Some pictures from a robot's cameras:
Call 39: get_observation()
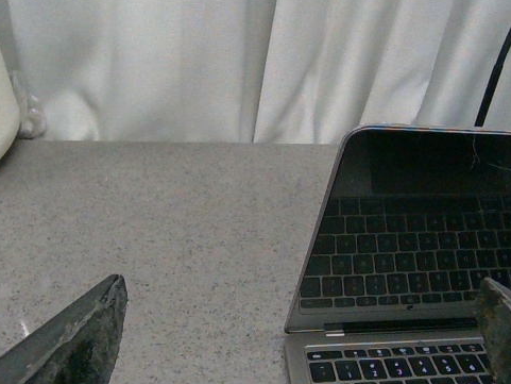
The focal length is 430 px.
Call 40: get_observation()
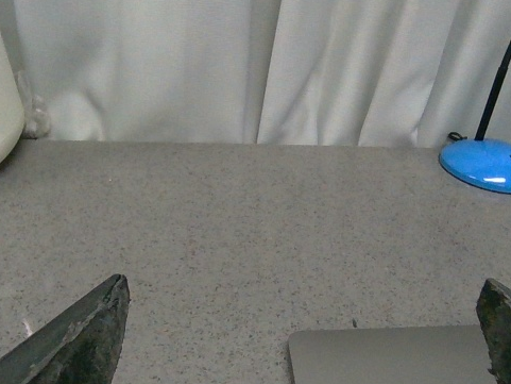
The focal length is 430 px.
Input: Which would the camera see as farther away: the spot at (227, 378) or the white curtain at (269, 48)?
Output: The white curtain at (269, 48).
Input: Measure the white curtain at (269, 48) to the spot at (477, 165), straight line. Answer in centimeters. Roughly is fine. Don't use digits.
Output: Thirty-three centimetres.
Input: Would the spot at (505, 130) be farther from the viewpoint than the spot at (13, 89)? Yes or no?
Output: Yes.
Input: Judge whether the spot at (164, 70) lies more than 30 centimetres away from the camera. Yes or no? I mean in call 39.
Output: Yes.
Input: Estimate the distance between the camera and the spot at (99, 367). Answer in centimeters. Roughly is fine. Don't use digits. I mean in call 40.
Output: Eight centimetres.
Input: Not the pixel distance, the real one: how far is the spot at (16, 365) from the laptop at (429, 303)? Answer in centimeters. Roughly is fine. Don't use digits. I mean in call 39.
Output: Thirty-one centimetres.
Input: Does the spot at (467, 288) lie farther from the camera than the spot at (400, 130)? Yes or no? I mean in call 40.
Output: No.
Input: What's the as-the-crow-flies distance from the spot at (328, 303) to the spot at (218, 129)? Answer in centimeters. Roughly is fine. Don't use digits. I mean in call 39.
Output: Thirty-nine centimetres.
